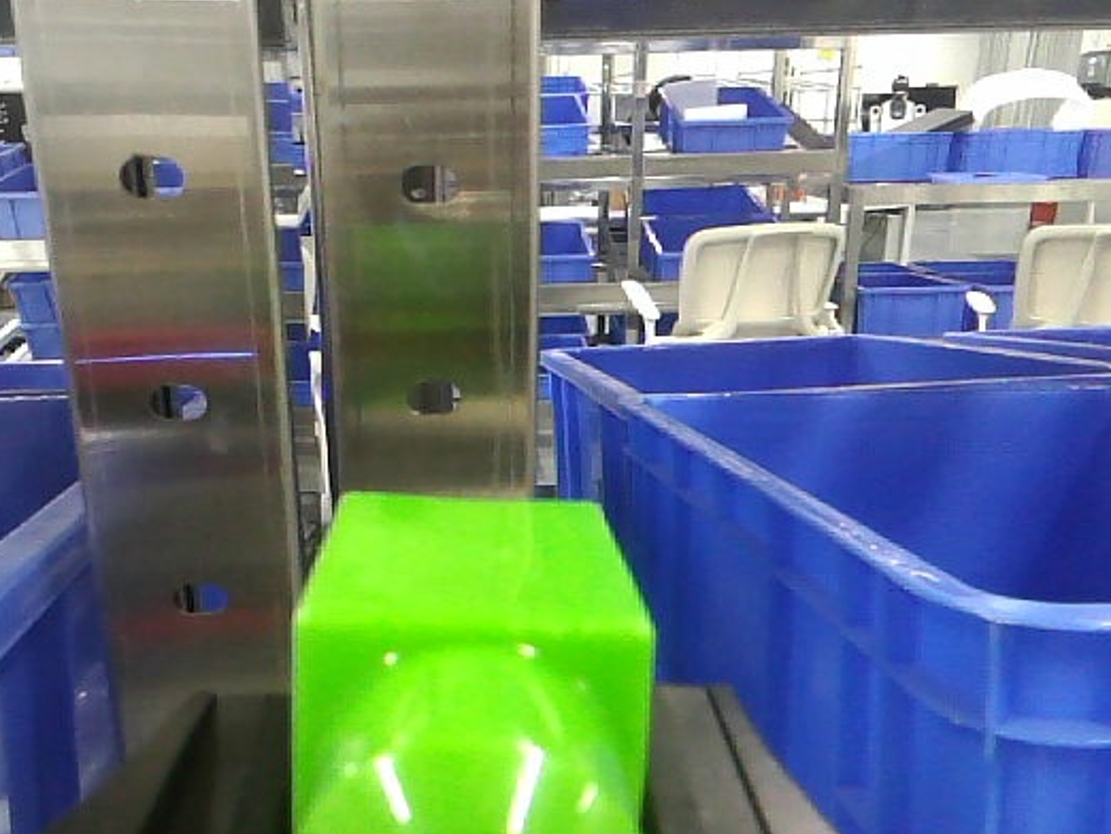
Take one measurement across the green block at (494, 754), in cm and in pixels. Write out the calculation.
Physical span ≈ 3.1 cm
Edges: (291, 753), (647, 756)
Span in pixels = √((647 − 291)² + (756 − 753)²) = 356 px
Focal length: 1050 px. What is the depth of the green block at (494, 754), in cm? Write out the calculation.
Distance = focal length × physical span ÷ span in pixels = 1050 × 3.1 ÷ 356 = 9.1 cm
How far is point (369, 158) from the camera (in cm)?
23.2
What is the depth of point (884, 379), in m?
0.98
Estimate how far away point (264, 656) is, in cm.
25.8
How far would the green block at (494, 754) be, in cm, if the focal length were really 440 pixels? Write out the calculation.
Distance = focal length × physical span ÷ span in pixels = 440 × 3.1 ÷ 356 = 3.8 cm
